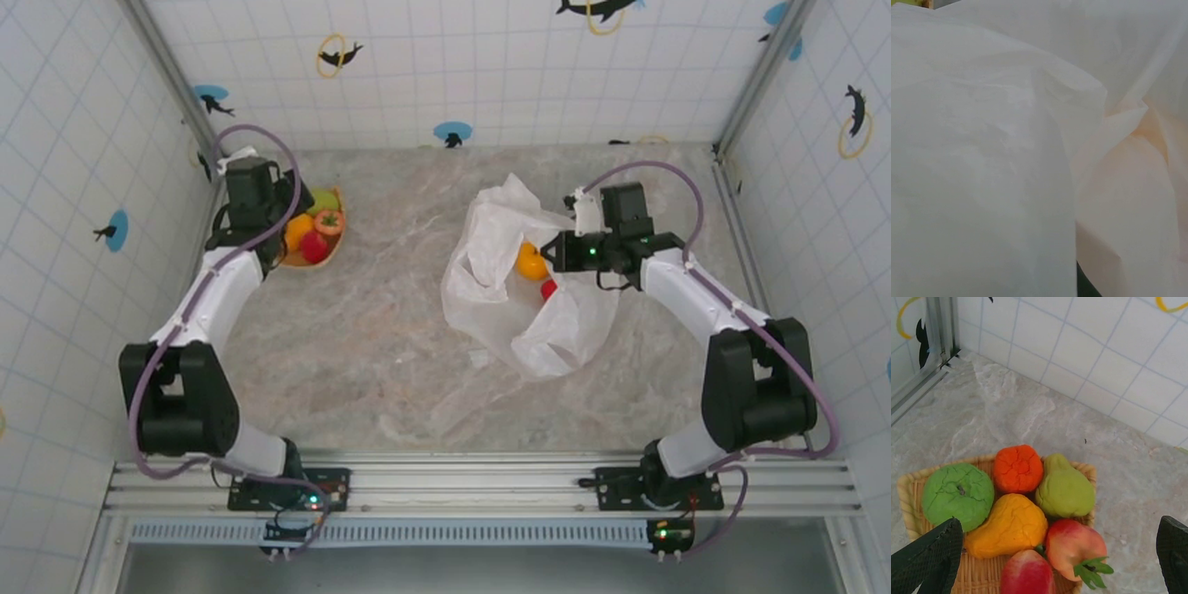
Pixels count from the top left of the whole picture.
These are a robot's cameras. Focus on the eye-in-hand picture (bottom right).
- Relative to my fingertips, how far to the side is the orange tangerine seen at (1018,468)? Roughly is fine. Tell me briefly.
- Approximately 45 millimetres left.
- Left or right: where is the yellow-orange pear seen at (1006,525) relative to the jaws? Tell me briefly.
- Left, I think.
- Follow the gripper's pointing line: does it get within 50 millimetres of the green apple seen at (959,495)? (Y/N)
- N
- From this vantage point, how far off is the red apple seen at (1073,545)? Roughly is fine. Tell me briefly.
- Its depth is about 219 millimetres.
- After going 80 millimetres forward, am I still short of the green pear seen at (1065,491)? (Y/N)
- Y
